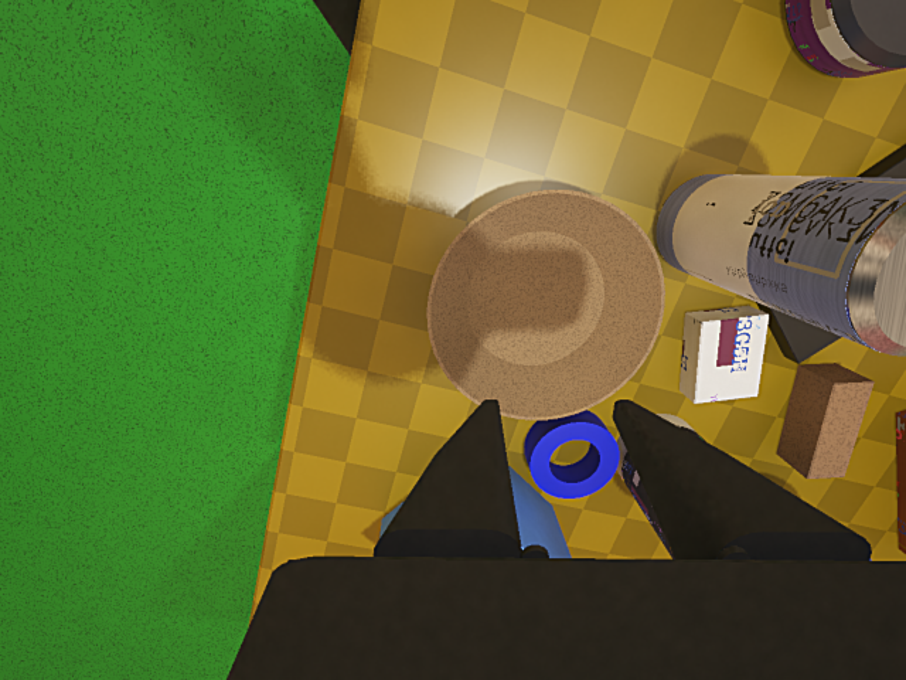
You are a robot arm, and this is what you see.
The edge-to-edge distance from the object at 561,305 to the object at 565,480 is 0.015 metres.
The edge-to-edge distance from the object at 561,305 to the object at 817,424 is 0.114 metres.
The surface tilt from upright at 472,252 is 40°.
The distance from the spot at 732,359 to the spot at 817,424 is 0.072 metres.
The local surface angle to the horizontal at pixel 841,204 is 90°.
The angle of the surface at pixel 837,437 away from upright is 90°.
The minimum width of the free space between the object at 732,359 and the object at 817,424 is 0.037 metres.
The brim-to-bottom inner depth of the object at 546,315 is 0.026 metres.
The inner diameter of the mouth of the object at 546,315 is 0.122 metres.
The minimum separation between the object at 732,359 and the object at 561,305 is 0.030 metres.
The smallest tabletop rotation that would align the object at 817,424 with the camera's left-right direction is 88°.
